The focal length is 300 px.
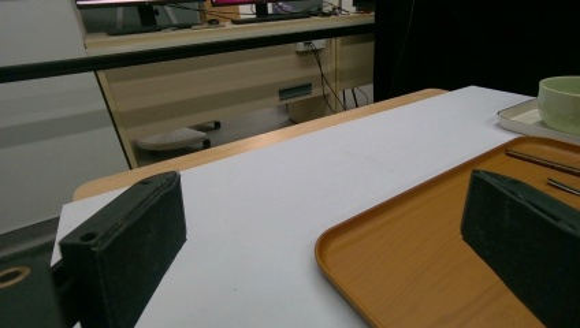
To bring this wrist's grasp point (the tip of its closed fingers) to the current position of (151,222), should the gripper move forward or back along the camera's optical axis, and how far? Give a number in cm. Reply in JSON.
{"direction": "back", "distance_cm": 4.0}

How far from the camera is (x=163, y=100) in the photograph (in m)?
1.301

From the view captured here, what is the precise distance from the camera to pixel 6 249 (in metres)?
1.178

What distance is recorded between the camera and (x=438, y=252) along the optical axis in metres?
0.244

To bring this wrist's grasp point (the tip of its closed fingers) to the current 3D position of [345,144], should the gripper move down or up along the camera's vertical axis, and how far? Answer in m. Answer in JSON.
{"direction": "up", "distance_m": 0.037}

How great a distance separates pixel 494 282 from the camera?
8.47 inches

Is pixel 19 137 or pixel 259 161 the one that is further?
pixel 19 137

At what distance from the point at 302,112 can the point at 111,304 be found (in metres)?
2.027

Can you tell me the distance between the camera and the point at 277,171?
0.388 meters

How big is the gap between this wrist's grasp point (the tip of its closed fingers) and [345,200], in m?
0.217

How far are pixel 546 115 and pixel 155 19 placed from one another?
1687 mm

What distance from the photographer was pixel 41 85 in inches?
41.43

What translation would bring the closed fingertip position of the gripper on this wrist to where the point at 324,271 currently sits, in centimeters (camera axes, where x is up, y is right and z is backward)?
(-7.4, 1.6, -11.0)

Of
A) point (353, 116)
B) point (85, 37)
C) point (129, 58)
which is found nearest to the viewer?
point (353, 116)

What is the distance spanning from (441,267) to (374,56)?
1539mm

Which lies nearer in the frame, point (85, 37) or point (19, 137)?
point (19, 137)

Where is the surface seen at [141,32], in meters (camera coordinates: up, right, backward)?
(0.603, -0.681, -1.346)

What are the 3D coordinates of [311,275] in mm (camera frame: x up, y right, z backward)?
(-89, 16, -236)

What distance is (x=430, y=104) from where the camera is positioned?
1.920 ft

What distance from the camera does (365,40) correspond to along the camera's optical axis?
1.676 m

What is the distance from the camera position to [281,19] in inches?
61.75

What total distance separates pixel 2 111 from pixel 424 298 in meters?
1.394

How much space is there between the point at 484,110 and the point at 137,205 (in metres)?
0.618

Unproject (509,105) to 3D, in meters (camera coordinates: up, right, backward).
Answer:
(0.108, 0.407, -0.547)

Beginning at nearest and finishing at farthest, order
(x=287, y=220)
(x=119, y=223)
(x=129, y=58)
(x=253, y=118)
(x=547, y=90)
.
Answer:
1. (x=119, y=223)
2. (x=287, y=220)
3. (x=547, y=90)
4. (x=129, y=58)
5. (x=253, y=118)

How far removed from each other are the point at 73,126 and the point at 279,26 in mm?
939

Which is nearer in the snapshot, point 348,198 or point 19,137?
point 348,198
